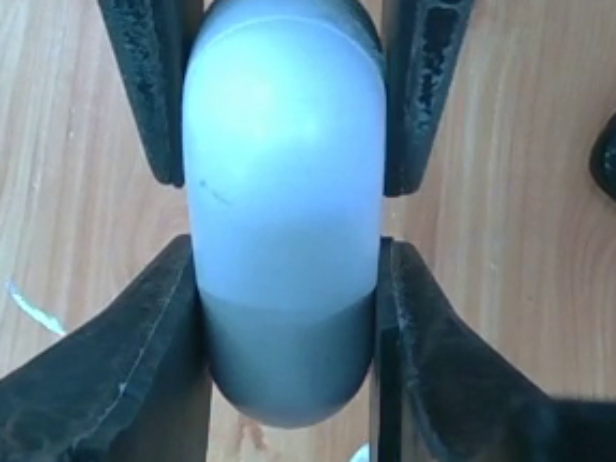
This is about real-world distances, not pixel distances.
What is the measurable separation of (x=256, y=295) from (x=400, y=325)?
19 mm

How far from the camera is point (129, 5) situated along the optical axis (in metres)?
0.098

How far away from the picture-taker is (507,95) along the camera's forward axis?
1.232ft

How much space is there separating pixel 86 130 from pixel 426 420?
32.6 centimetres

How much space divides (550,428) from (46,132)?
1.215ft

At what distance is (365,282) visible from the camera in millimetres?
118

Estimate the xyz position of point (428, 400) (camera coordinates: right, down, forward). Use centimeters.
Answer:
(1.1, 1.5, 8.4)

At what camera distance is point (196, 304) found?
0.402ft

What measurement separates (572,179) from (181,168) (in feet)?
0.934

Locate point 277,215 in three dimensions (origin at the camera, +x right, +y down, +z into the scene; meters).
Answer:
(-0.003, -0.002, 0.105)

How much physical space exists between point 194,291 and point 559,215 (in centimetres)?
27.8

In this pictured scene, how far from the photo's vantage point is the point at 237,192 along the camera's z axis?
0.104 metres

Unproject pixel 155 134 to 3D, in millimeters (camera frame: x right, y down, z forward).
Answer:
(-19, -12, 113)

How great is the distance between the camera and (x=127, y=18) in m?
0.100

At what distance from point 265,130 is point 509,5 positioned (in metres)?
0.301

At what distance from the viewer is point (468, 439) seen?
0.074 m

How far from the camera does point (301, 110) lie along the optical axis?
10.0 centimetres

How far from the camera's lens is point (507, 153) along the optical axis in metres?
0.375
